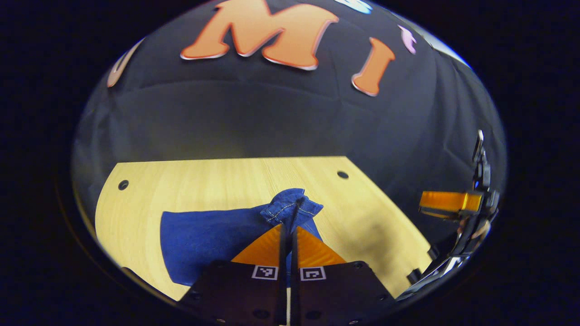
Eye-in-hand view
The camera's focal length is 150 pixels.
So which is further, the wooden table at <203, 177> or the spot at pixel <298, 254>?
The wooden table at <203, 177>
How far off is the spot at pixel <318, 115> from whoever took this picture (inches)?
Approx. 18.1 in
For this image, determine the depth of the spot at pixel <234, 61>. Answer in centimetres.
Approx. 24.3 cm
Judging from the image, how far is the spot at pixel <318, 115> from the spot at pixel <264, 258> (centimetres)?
Approx. 47.9 cm
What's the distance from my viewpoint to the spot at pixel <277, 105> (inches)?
Approx. 15.0 in
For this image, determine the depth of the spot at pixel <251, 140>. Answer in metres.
Approx. 0.452 m
